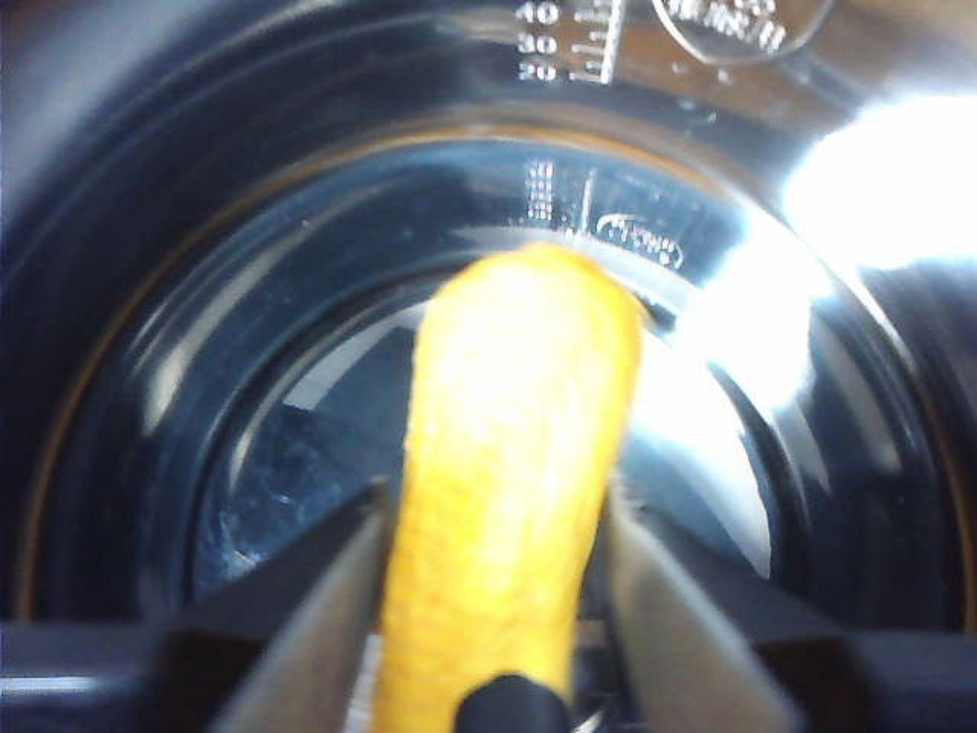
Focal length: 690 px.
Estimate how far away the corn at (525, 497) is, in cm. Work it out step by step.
Real size ≈ 3.3 cm
Opposite edges: (403, 482), (601, 507)
Apparent size = √((601 − 403)² + (507 − 482)²) = 200 px
Depth = focal length × real size ÷ apparent size = 690 × 3.3 ÷ 200 = 11.4 cm
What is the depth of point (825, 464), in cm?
14.3
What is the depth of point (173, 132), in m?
0.114
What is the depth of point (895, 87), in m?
0.101
